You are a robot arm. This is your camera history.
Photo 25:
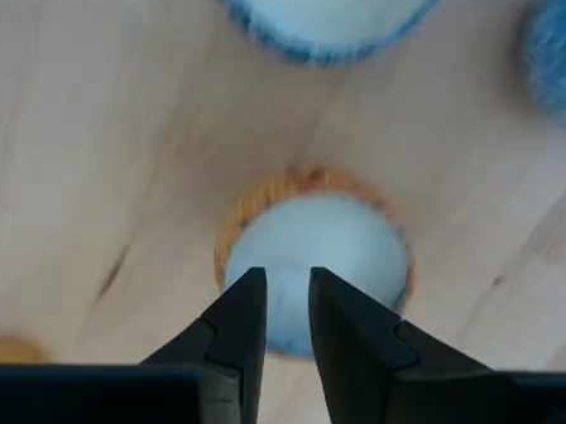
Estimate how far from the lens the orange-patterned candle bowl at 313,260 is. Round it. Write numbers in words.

eleven centimetres

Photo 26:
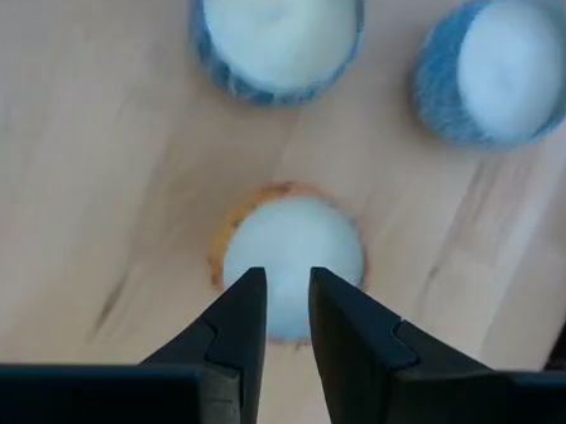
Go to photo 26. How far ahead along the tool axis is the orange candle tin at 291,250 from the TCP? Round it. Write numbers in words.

four centimetres

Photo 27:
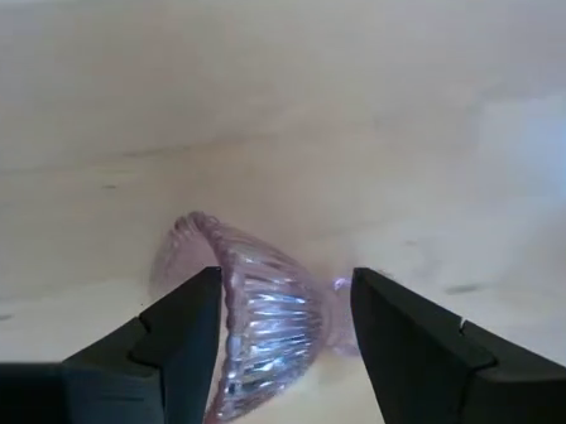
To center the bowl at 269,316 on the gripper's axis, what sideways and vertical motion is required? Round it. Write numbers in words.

zero centimetres left and four centimetres down

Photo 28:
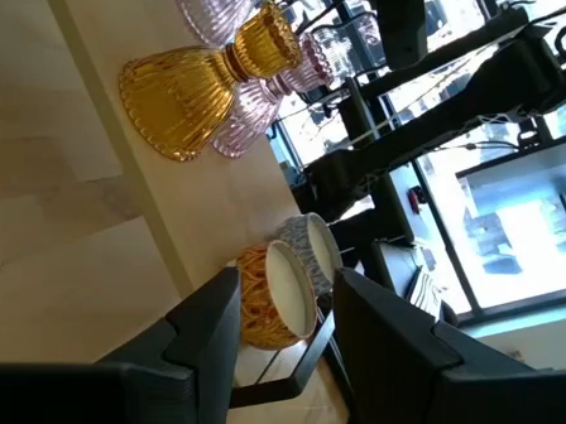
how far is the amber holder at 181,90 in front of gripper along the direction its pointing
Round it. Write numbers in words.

fifteen centimetres

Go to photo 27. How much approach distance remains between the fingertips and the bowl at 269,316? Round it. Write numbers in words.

four centimetres

